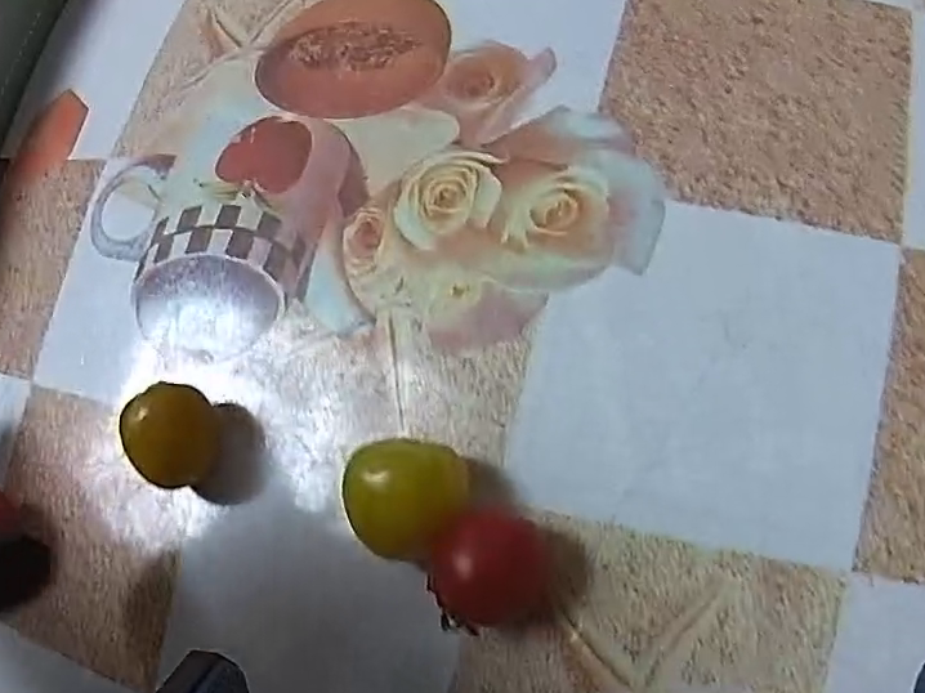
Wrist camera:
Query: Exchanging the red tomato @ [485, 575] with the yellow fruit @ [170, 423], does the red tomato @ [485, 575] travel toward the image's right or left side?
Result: left
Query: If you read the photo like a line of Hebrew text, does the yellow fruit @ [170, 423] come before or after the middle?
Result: after
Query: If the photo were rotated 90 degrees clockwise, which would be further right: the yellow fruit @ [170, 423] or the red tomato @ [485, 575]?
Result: the yellow fruit
